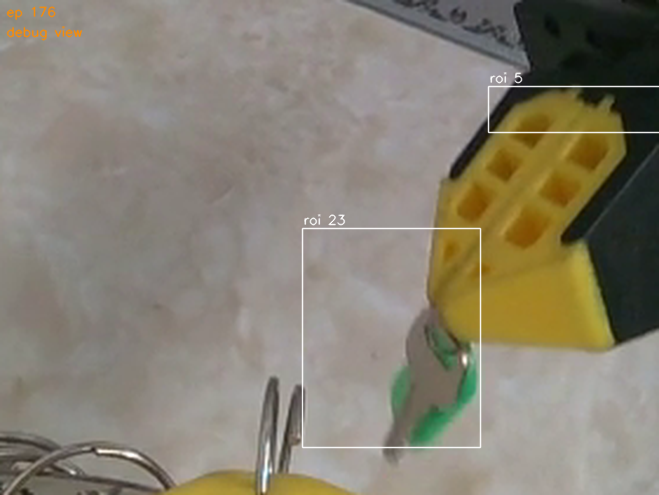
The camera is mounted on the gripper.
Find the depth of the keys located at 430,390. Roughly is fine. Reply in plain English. About 0.25m.
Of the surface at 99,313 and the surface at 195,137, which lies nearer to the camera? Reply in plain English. The surface at 99,313.
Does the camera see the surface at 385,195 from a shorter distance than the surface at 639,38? No.
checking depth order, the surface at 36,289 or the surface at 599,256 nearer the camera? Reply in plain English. I'd say the surface at 599,256.
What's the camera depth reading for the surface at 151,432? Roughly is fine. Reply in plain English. Depth: 0.42m.
